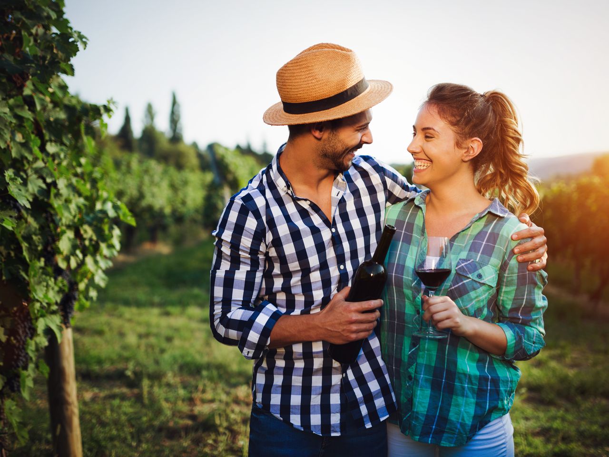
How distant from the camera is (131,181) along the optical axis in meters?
18.2

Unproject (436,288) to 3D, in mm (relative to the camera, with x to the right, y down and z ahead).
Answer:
(549, 248, 1894)

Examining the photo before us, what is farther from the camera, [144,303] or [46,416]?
[144,303]

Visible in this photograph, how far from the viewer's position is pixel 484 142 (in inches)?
87.0

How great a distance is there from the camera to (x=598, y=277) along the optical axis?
15.8 m

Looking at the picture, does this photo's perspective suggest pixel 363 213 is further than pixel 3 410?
No

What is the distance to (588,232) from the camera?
11875 mm

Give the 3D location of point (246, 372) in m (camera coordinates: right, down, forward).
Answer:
(-0.78, 1.92, 6.09)

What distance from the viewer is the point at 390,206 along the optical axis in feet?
7.84

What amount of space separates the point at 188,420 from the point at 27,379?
2179mm

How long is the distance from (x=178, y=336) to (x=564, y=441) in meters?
5.61

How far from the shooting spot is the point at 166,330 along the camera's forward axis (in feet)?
26.0

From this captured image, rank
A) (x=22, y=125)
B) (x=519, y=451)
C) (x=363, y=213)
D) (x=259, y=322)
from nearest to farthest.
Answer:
(x=259, y=322)
(x=363, y=213)
(x=22, y=125)
(x=519, y=451)

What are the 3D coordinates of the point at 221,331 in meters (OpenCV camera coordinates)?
(-0.36, 0.44, 1.96)

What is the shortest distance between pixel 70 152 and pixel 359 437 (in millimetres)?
2710

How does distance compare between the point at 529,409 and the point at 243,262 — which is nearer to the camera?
the point at 243,262

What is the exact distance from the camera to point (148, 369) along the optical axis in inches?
235

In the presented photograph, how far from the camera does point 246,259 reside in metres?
2.00

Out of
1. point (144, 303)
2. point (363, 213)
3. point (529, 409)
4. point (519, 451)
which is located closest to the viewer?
point (363, 213)

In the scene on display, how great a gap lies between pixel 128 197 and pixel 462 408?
59.1 feet

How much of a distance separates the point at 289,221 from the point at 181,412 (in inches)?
141

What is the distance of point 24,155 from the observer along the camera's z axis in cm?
268

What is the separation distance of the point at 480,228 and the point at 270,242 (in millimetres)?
944
